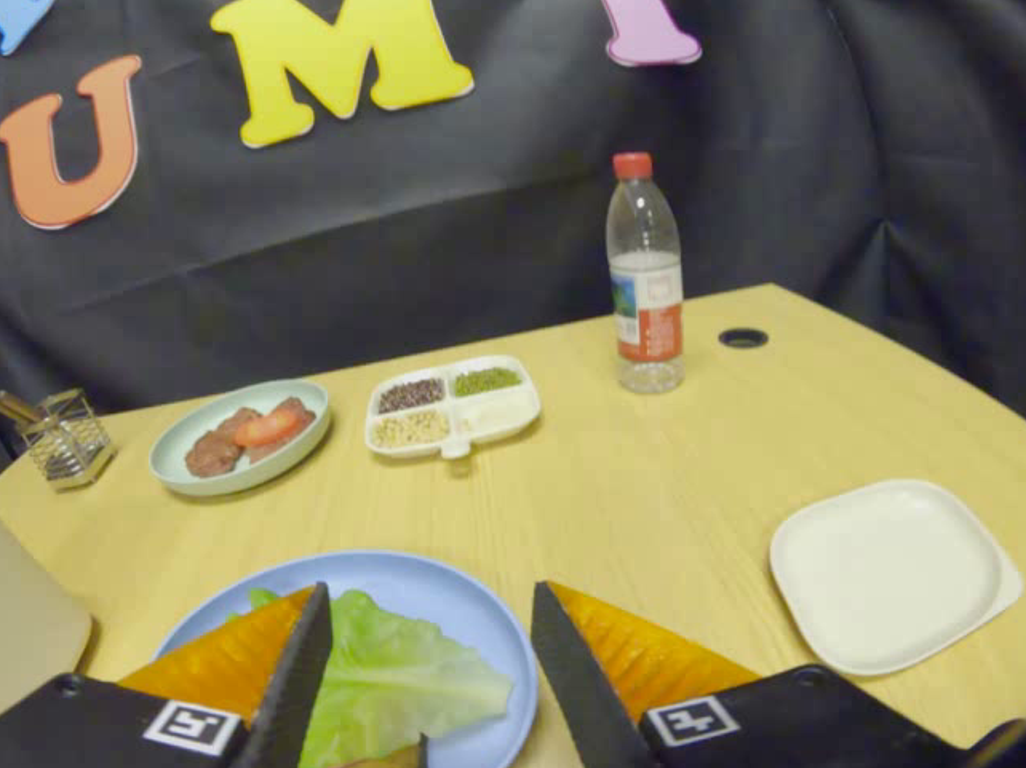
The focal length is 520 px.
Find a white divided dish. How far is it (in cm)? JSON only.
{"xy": [469, 420], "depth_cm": 44.3}
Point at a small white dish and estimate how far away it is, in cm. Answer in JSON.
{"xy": [262, 396], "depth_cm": 58.8}
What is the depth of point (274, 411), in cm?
54.3
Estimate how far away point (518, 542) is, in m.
0.296
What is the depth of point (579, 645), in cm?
10.4
